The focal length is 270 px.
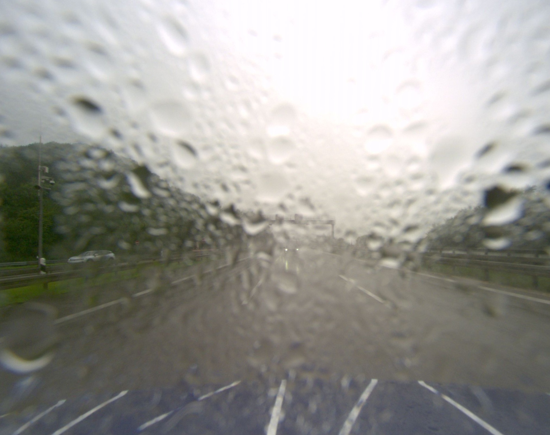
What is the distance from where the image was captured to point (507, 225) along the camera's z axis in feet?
152

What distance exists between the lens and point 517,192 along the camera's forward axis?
2309 inches

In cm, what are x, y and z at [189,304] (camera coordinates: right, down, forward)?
(-243, 252, 752)

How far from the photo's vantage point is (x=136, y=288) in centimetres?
1077

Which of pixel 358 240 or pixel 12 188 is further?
pixel 12 188

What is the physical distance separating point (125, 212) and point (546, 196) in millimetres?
99224

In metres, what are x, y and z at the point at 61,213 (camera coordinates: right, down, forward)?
(-52.08, -0.71, 67.80)

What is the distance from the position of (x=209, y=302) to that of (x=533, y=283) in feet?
32.4

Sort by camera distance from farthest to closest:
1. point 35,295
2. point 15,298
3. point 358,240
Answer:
point 358,240 → point 15,298 → point 35,295

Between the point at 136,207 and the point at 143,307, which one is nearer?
the point at 143,307

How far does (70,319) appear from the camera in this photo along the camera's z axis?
642cm

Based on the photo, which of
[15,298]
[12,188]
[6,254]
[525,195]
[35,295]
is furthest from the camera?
[12,188]

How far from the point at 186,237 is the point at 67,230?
110 feet

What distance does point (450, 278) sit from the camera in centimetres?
1102

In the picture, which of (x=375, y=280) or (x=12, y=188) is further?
(x=12, y=188)

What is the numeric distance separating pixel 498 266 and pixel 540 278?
3652 mm

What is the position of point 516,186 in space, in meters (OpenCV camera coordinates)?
(54.01, -6.65, 58.33)

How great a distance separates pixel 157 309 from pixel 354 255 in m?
25.5

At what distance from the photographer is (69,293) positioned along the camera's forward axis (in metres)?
9.85

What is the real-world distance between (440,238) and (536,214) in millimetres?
22621

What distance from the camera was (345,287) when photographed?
9471 mm

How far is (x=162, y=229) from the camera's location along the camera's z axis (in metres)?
57.7

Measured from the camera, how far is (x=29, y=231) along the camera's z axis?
58.1 meters
